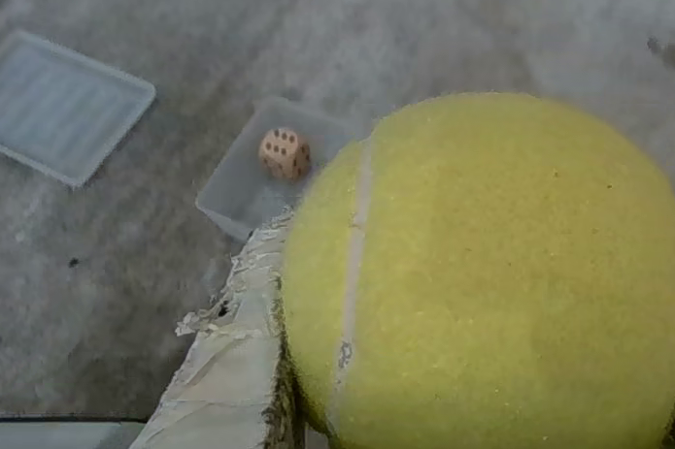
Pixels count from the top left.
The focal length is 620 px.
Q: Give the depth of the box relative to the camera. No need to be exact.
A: Depth: 82 centimeters.
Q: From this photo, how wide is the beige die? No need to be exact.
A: I'd estimate 6 centimeters.
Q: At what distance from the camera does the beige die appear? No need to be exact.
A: The beige die sits about 78 centimeters away.
